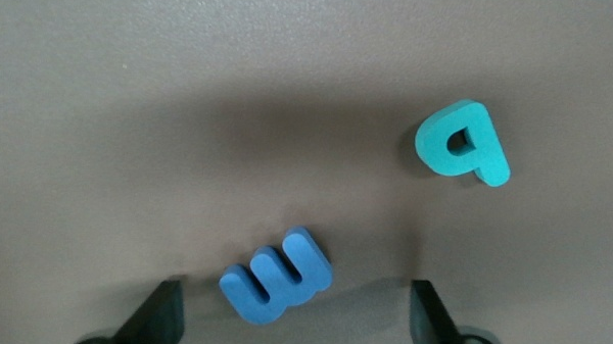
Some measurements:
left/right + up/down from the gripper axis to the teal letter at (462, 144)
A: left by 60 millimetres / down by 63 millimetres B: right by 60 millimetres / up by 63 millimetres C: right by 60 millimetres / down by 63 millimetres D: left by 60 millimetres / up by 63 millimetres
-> B
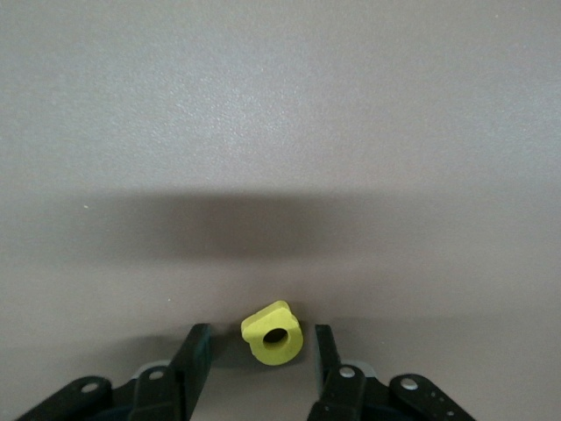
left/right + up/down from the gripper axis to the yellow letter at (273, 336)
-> right by 6 millimetres / up by 6 millimetres
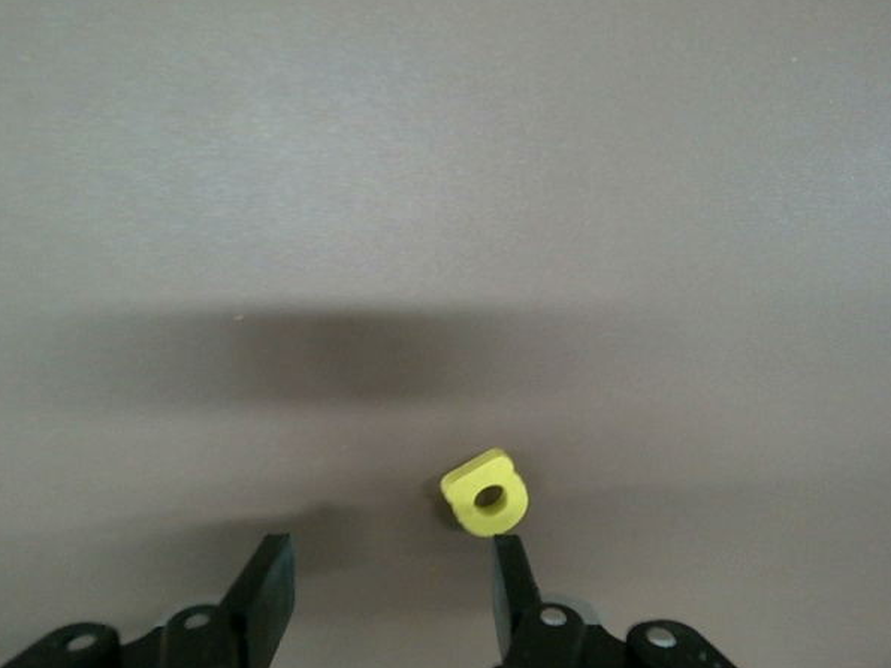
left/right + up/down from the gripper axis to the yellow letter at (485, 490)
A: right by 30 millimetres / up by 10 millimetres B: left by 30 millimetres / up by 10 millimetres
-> A
